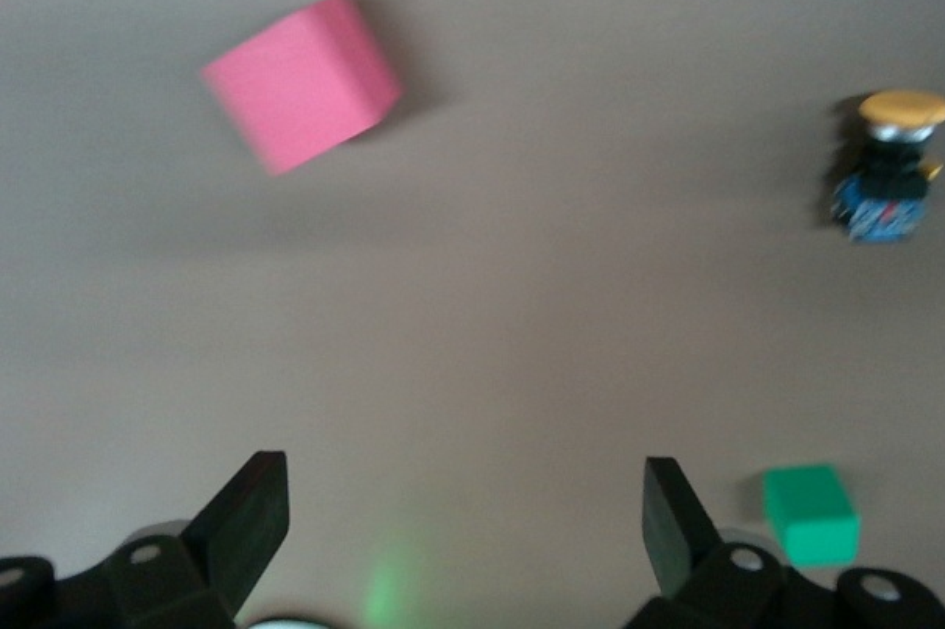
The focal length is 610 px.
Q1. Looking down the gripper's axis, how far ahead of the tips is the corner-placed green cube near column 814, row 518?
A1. ~25.0 centimeters.

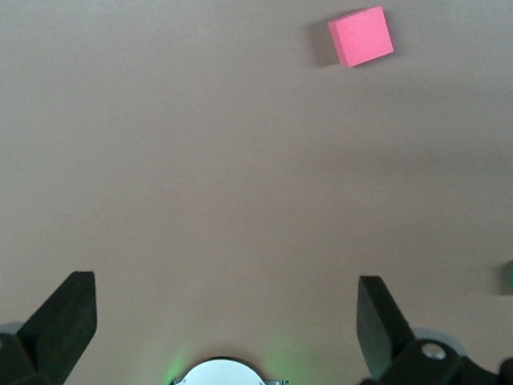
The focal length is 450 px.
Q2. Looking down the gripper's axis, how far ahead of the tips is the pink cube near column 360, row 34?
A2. ~40.0 centimeters.

